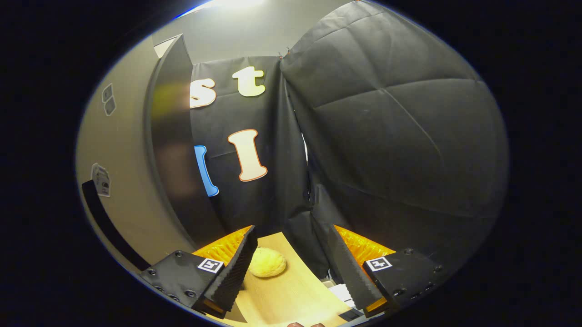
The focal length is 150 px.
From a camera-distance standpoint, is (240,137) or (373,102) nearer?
(373,102)

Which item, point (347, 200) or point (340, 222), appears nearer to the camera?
point (347, 200)

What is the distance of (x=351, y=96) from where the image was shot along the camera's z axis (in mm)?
411

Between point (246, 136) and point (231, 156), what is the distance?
15.4 centimetres

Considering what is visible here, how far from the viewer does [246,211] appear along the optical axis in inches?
30.28

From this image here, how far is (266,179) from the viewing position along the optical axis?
821 mm

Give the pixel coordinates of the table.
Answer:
(291, 294)

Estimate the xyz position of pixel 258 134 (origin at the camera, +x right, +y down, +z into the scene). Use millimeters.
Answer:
(-190, -208, 786)

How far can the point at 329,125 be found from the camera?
1.842 feet

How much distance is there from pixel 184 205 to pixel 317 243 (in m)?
0.881

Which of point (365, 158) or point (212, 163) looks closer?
point (365, 158)

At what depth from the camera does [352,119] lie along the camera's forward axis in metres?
0.446

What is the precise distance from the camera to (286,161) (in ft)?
2.804

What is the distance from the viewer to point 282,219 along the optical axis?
34.75 inches

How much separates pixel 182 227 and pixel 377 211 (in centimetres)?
59.9

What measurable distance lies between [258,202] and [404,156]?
0.752 m

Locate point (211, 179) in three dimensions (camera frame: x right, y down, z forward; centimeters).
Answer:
(-42.3, 7.1, 67.4)

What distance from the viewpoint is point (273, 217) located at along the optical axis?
0.855 m
